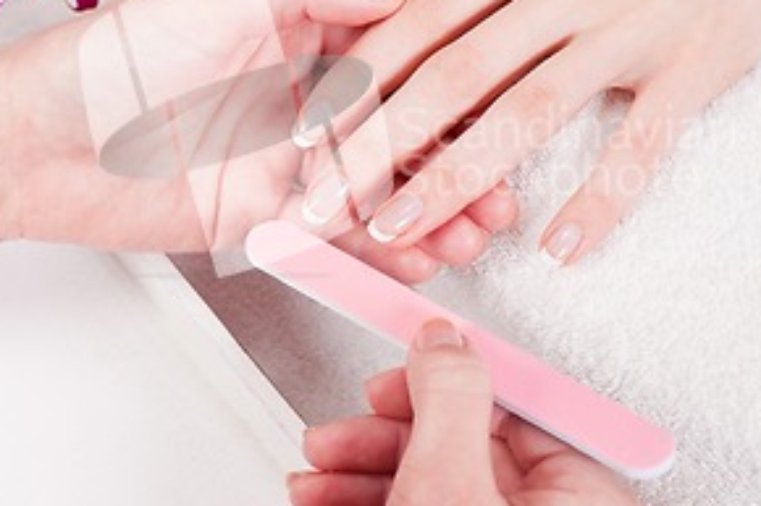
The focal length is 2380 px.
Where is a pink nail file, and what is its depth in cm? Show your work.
Location: (502, 360)
Opposite edges: (250, 234), (670, 465)
Size in pixels = √((670 − 250)² + (465 − 234)²) = 479 px
True size ≈ 13.1 cm
Distance from the camera = focal length × true size / size in pixels = 2380 × 13.1 / 479 = 65.1 cm
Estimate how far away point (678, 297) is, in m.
0.67
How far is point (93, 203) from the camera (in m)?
0.73
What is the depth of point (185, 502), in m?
0.70
